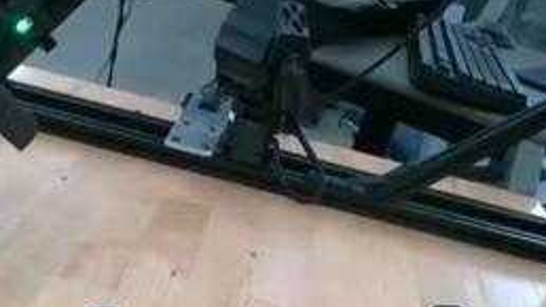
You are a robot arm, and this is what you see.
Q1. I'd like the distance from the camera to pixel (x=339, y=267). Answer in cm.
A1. 59.1 cm

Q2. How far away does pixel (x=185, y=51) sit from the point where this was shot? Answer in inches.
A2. 144.3 in

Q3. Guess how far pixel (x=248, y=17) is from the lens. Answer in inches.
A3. 25.6 in

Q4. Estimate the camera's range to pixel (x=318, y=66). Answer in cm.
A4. 96.3 cm

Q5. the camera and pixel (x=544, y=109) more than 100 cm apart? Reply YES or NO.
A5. NO

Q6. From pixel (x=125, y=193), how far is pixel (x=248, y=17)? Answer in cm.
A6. 19.9 cm

